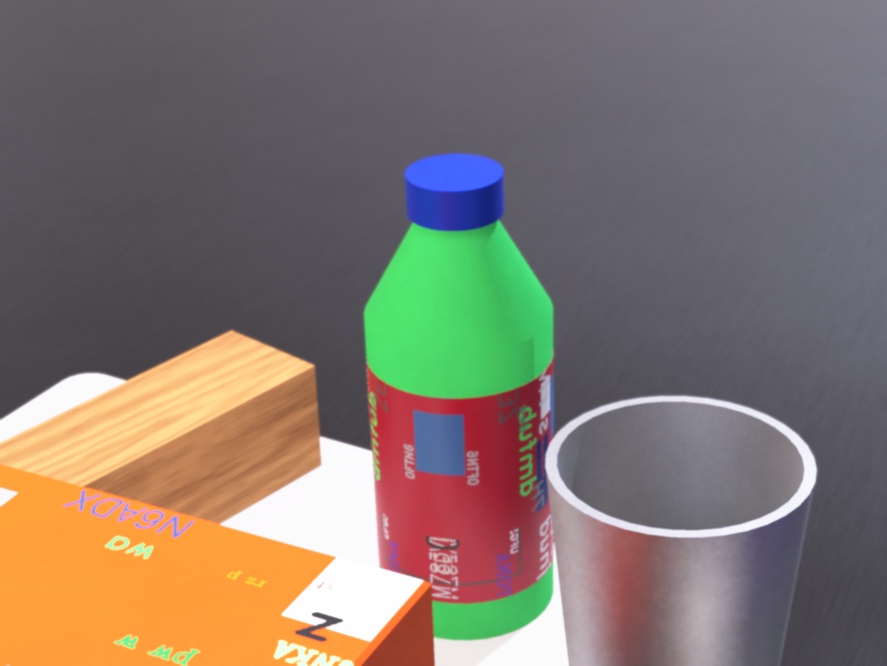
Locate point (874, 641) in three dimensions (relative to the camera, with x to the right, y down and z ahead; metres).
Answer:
(0.141, 0.101, 0.575)

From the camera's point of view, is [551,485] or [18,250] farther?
[18,250]

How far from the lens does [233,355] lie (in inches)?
26.41

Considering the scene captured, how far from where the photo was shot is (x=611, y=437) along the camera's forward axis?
490mm

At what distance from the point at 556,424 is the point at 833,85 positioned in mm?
435

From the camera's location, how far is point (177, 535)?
0.294 m

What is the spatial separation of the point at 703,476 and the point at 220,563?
237 mm

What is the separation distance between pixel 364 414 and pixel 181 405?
10.2 cm

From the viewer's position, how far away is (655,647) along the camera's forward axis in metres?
0.452

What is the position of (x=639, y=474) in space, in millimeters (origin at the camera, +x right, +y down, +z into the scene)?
(56, 40, 498)

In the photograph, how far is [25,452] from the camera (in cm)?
61.1

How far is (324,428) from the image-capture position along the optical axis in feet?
2.327

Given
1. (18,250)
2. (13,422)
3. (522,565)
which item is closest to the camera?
(522,565)

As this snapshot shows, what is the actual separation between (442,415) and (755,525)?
0.134 meters

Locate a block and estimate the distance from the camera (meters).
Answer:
[187,432], 0.620 meters

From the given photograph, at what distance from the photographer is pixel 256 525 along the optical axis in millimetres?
646

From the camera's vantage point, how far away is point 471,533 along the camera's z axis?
561mm

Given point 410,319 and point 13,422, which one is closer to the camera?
point 410,319
